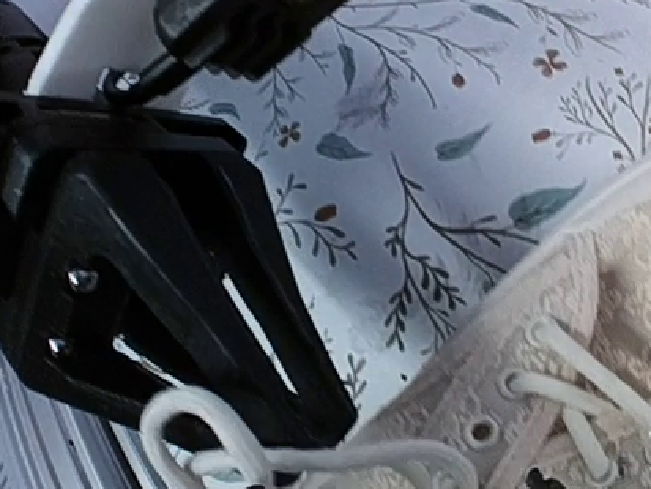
**camera to pixel <588, 32> distance pls
Tell me briefly.**
Roughly 0.200 meters from the viewpoint.

**What distance is pixel <552, 13> from the camera at? Answer in a sentence.**
Its depth is about 0.212 meters.

**Is the camera more than 0.24 meters away from pixel <270, 396>? (Y/N)**
N

**Which of these is closer to the viewer: pixel <319, 268> or pixel <297, 108>? Tell me briefly.**
Pixel <319, 268>, I think.

